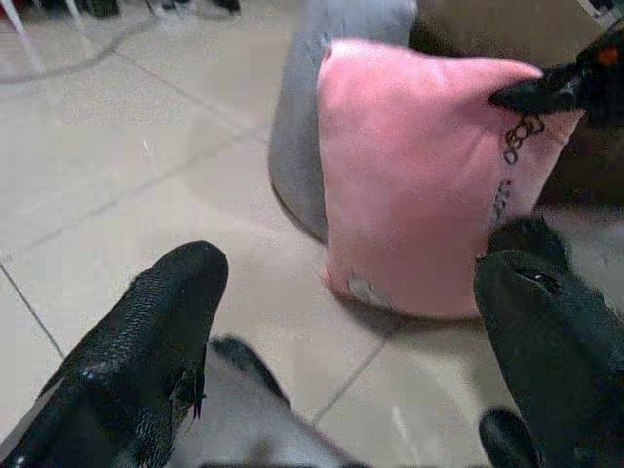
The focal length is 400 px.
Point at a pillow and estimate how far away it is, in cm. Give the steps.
Location: (430, 166)
Opposite edges: (323, 169), (536, 198)
Span in the image = √((536 − 323)² + (198 − 169)²) = 215 px
Physical span ≈ 23.9 cm
Depth = focal length × physical span ÷ span in the image = 400 × 23.9 ÷ 215 = 44.5 cm
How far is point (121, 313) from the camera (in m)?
0.067
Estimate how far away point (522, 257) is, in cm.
9.3
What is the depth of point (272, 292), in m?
0.663
